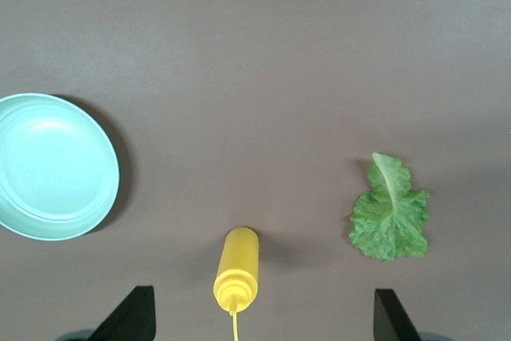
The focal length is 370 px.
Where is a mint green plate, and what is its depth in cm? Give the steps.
Pixel: (49, 158)
Opposite edges: (50, 96), (50, 240)
Apparent size = 240 - 96 = 144 px
Physical size ≈ 19.6 cm
Depth = focal length × physical size / apparent size = 370 × 19.6 / 144 = 50.4 cm
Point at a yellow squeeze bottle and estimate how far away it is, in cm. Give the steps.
Pixel: (235, 287)
Opposite edges: (214, 285), (256, 295)
Apparent size = √((256 - 214)² + (295 - 285)²) = 43 px
Physical size ≈ 4.6 cm
Depth = focal length × physical size / apparent size = 370 × 4.6 / 43 = 39.6 cm
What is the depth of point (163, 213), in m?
0.527
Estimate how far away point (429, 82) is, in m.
0.494
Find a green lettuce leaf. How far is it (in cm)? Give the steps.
Pixel: (389, 216)
Opposite edges: (353, 205), (427, 209)
Apparent size = √((427 - 353)² + (209 - 205)²) = 74 px
Physical size ≈ 10.5 cm
Depth = focal length × physical size / apparent size = 370 × 10.5 / 74 = 52.5 cm
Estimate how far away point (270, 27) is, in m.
0.475
